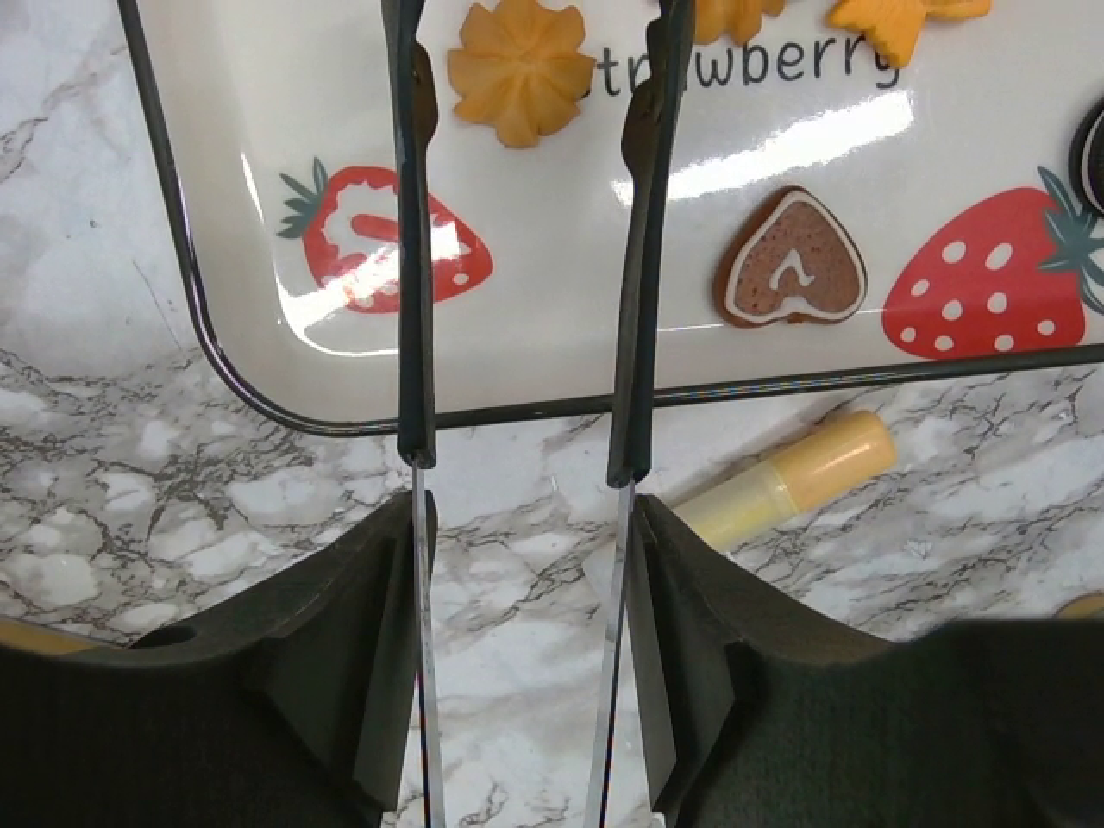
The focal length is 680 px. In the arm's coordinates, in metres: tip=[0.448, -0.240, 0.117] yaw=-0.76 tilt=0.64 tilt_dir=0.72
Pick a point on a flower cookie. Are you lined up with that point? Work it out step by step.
Flower cookie: pixel (520, 73)
Where the gripper would land if lowered vertically: (521, 425)
Offset right in the picture ≈ 0.001 m
Offset up in the picture ≈ 0.107 m
Picture right, in the arm's axes = (cos(yaw), sin(yaw)) = (cos(-0.76), sin(-0.76)) = (0.725, -0.689)
Picture up, in the arm's axes = (-sin(yaw), cos(yaw)) = (0.689, 0.725)
Move = offset right · picture right + offset up · picture up = 0.001 · (0.725, -0.689) + 0.107 · (0.689, 0.725) = (0.074, 0.077) m
Target = tip + move = (0.448, -0.240) + (0.074, 0.077) = (0.522, -0.163) m
Distance to move = √(0.074² + 0.077²) = 0.107 m
Lined up (within 0.02 m)? 0.107 ≥ 0.02, so no
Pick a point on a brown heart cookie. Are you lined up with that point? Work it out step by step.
Brown heart cookie: pixel (790, 268)
Where the gripper would land if lowered vertically: (521, 425)
Offset right in the picture ≈ 0.088 m
Offset up in the picture ≈ 0.050 m
Picture right, in the arm's axes = (cos(yaw), sin(yaw)) = (cos(-0.76), sin(-0.76)) = (0.725, -0.689)
Picture up, in the arm's axes = (-sin(yaw), cos(yaw)) = (0.689, 0.725)
Move = offset right · picture right + offset up · picture up = 0.088 · (0.725, -0.689) + 0.050 · (0.689, 0.725) = (0.098, -0.024) m
Target = tip + move = (0.448, -0.240) + (0.098, -0.024) = (0.546, -0.264) m
Distance to move = √(0.098² + (-0.024)²) = 0.101 m
Lined up (within 0.02 m)? 0.101 ≥ 0.02, so no
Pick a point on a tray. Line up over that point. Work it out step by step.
Tray: pixel (263, 90)
Where the gripper would land if lowered vertically: (521, 425)
Offset right in the picture ≈ -0.077 m
Offset up in the picture ≈ 0.103 m
Picture right, in the arm's axes = (cos(yaw), sin(yaw)) = (cos(-0.76), sin(-0.76)) = (0.725, -0.689)
Picture up, in the arm's axes = (-sin(yaw), cos(yaw)) = (0.689, 0.725)
Move = offset right · picture right + offset up · picture up = -0.077 · (0.725, -0.689) + 0.103 · (0.689, 0.725) = (0.015, 0.128) m
Target = tip + move = (0.448, -0.240) + (0.015, 0.128) = (0.463, -0.112) m
Distance to move = √(0.015² + 0.128²) = 0.129 m
Lined up already (within 0.02 m)? 0.129 ≥ 0.02, so no
